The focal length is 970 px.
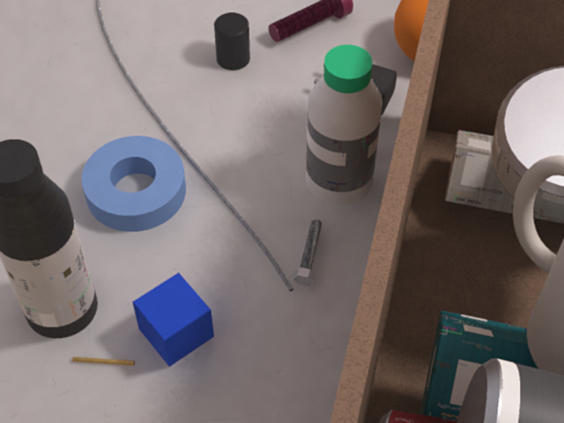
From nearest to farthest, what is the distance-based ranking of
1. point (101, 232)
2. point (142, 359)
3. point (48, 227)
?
1. point (48, 227)
2. point (142, 359)
3. point (101, 232)

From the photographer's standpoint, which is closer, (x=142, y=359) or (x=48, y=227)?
(x=48, y=227)

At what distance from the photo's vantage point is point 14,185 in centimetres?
50.8

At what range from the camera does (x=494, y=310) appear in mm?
630

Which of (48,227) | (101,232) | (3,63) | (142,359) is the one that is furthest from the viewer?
(3,63)

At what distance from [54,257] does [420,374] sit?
0.767 feet

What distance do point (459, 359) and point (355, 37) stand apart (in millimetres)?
361

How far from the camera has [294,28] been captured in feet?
2.527

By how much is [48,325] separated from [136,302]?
60 mm

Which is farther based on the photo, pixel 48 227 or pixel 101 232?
pixel 101 232

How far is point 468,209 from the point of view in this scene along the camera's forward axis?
0.679 m

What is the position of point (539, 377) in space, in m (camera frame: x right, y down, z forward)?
(0.104, 0.067, 0.393)

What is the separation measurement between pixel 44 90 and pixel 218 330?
25.5cm

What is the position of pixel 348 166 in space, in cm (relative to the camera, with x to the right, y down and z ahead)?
(4.4, -3.0, 65.0)

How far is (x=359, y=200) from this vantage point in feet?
2.254

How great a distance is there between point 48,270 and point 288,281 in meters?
0.163

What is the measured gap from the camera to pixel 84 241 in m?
0.666

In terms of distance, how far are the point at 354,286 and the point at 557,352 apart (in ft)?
0.673

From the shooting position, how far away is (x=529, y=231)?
1.635ft

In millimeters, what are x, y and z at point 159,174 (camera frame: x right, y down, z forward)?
(-86, -25, 676)

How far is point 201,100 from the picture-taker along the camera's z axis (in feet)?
2.439

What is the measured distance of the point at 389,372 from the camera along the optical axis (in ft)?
1.982
